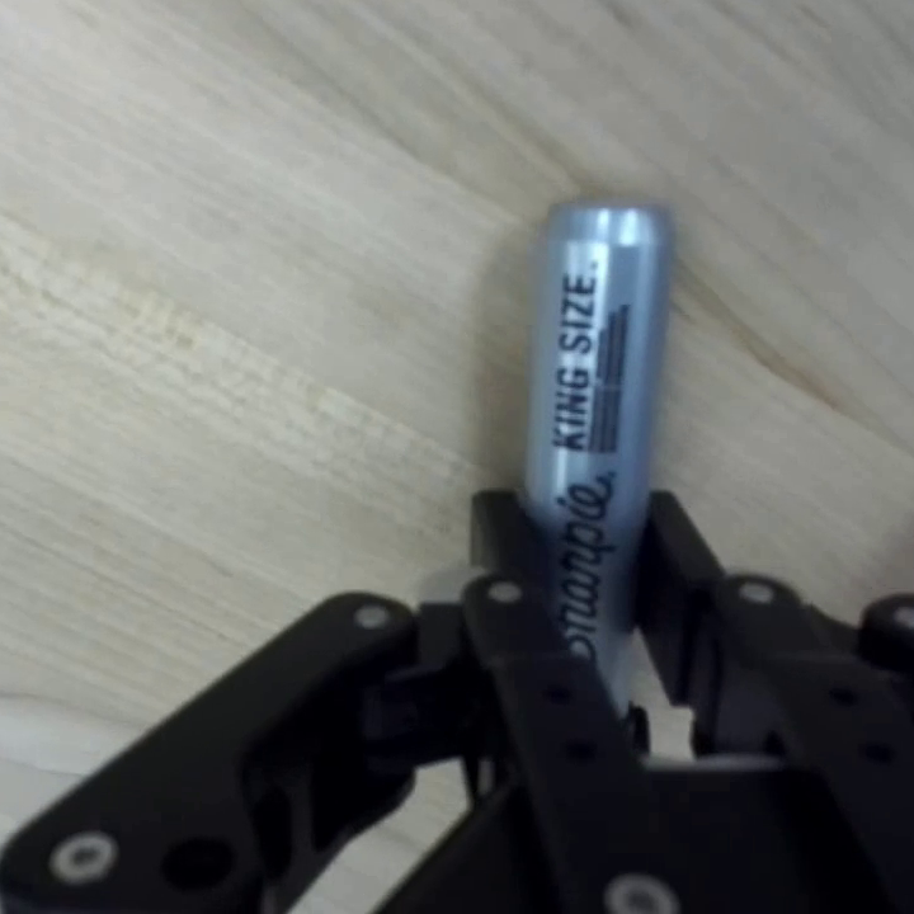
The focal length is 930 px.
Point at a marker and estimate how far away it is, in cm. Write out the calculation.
Location: (611, 239)
Endpoints: (526, 448), (650, 457)
Apparent span = √((650 - 526)² + (457 - 448)²) = 124 px
Physical span ≈ 2.0 cm
Distance from the camera = focal length · physical span / apparent span = 930 · 2.0 / 124 = 15.0 cm
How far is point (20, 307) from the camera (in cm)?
16.0
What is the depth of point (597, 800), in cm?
8.1
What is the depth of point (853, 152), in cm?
15.5
